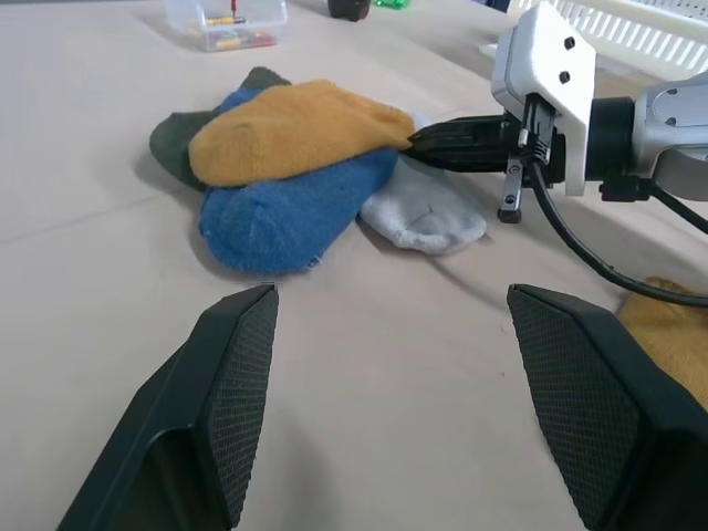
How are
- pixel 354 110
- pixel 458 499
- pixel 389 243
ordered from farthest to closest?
pixel 354 110 → pixel 389 243 → pixel 458 499

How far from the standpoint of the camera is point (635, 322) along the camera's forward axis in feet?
0.70

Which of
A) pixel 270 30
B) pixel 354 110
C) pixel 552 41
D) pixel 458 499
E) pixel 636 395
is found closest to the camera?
pixel 636 395

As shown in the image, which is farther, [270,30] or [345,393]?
[270,30]

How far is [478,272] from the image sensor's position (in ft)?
0.77

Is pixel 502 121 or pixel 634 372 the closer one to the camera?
pixel 634 372

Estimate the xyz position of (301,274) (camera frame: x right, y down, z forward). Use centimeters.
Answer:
(-2.5, 0.4, 21.6)

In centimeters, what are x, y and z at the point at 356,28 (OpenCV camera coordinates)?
(0.6, -30.5, 55.3)

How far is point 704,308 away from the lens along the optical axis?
0.713ft

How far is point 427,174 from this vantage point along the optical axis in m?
0.28

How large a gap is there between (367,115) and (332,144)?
0.183 ft

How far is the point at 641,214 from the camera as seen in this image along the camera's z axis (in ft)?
1.00

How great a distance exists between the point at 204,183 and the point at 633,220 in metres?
0.28

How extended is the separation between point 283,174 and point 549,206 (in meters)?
0.14

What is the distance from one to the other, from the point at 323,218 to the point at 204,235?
0.193ft

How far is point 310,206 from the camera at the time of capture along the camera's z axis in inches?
8.90

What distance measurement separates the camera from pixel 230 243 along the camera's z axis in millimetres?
204

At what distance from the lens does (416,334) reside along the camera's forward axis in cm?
19.9

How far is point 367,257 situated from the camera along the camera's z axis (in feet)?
0.76

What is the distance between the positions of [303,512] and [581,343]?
0.351 feet

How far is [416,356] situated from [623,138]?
159mm

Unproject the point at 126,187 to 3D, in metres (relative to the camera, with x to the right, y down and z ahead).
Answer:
(-0.129, -0.046, 0.250)

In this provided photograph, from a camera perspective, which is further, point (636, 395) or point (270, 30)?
point (270, 30)
